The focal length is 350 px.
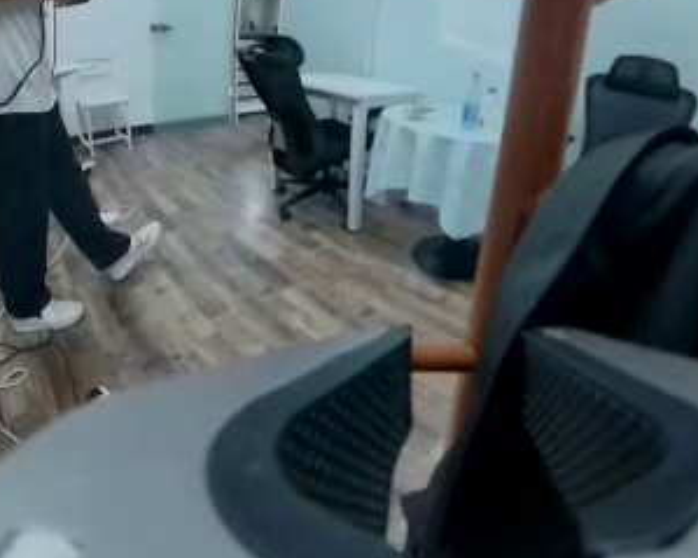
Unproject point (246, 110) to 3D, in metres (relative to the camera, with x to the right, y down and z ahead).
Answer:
(-1.326, -1.905, 4.033)

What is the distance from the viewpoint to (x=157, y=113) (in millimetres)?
3339

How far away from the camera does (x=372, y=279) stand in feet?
5.556

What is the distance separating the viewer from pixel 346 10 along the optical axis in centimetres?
214.5

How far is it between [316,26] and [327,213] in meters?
1.587

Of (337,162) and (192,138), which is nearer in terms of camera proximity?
(337,162)

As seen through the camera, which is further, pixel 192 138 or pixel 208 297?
pixel 192 138

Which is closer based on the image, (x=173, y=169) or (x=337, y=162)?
(x=337, y=162)

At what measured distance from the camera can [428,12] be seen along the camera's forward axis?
1.726 m

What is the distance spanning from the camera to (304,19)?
8.120 feet

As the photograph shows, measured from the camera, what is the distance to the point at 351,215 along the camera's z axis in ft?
6.514

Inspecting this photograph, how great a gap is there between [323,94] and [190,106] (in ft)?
8.268

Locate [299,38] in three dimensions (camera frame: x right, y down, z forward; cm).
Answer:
(-53.6, -194.8, 259.7)

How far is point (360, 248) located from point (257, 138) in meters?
2.243

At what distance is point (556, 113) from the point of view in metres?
0.119

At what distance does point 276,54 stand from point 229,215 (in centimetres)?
102.7

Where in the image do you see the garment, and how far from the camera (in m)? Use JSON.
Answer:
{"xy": [654, 239], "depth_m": 0.084}

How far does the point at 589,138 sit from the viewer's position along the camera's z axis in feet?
4.138
